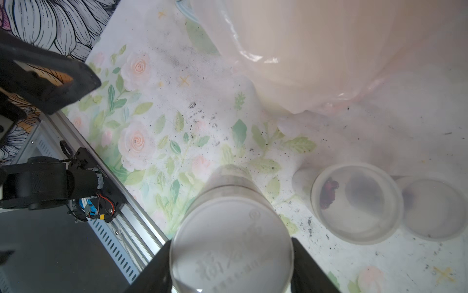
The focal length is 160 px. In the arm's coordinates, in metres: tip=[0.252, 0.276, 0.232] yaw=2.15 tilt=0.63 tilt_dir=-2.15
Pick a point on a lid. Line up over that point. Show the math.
Lid: at (356, 199)
Where the gripper would land: (230, 246)
Error right in the image ≈ 0.081 m
Error up in the image ≈ 0.022 m
Image right, in the arm's axes = (cos(yaw), sin(yaw)) = (cos(2.15), sin(2.15)) = (-0.547, 0.837)
Image up, in the arm's axes = (-sin(yaw), cos(yaw)) = (-0.837, -0.547)
Move = error right × image right + error up × image up = 0.081 × (-0.547, 0.837) + 0.022 × (-0.837, -0.547) = (-0.063, 0.056) m
Target = tip + move = (0.252, 0.276) + (-0.063, 0.056) = (0.189, 0.332) m
Length of the move = √((-0.063)² + 0.056²) = 0.084 m
Lined up to begin with (within 0.02 m)? 0.084 ≥ 0.02, so no
